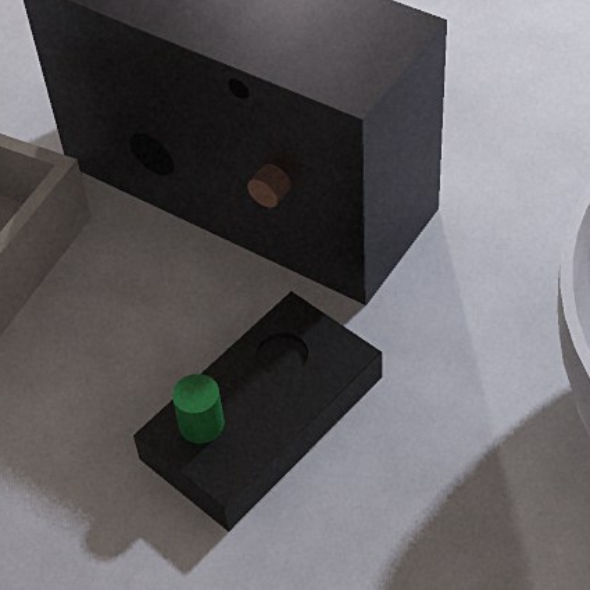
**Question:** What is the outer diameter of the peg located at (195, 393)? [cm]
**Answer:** 2.0

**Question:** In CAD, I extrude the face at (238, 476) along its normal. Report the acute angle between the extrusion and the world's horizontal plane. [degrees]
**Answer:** 90

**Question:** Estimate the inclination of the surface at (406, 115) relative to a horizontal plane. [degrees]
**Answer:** 90

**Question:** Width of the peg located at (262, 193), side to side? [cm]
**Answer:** 1.7

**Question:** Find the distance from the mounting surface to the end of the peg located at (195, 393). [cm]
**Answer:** 2.4

